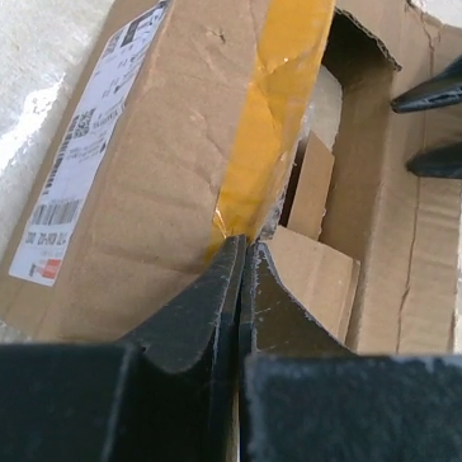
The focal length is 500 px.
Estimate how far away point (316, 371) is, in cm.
3.3
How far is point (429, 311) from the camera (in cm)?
21.6
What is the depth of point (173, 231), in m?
0.142
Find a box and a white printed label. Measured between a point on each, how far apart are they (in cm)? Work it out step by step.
Box: pixel (161, 166), depth ≈ 14.7 cm
White printed label: pixel (55, 215), depth ≈ 18.0 cm
Offset in the image plane ≈ 5.0 cm
Depth offset = 18.0 - 14.7 = 3.3 cm
Distance = sqrt(offset in the image plane^2 + depth offset^2) = sqrt(5.0^2 + 3.3^2) = 6.0 cm
